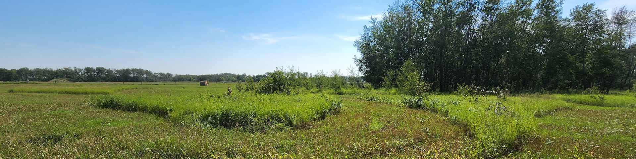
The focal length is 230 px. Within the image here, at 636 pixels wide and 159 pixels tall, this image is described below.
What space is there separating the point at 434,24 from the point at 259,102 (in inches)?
1068

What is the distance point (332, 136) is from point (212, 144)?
276 cm

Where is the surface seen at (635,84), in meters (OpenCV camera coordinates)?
(38.68, 0.59, 27.95)

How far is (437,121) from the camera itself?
7.62m

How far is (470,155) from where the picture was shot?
432 centimetres

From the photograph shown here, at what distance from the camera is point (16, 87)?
1138 inches

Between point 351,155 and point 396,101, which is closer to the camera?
point 351,155

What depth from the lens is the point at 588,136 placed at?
584 centimetres

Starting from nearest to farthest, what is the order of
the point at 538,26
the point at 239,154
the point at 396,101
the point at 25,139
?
1. the point at 239,154
2. the point at 25,139
3. the point at 396,101
4. the point at 538,26

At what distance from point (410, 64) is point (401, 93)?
5738mm

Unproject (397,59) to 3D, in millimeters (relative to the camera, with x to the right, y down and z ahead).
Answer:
(11526, -2887, 33062)

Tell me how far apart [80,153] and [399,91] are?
22244 millimetres

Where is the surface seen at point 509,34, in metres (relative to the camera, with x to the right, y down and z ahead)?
(22.10, -5.13, 26.42)

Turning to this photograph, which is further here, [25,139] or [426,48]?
[426,48]

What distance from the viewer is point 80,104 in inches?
505

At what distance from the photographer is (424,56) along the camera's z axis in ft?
99.4

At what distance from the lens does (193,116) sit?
7.93 metres

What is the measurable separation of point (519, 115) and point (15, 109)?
67.7ft

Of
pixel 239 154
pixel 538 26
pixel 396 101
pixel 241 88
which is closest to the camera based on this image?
pixel 239 154

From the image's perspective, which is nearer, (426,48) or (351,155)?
(351,155)

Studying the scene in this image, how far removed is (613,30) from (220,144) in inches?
1835

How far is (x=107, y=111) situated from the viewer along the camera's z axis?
10.4 meters

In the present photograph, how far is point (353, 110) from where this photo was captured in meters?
10.5
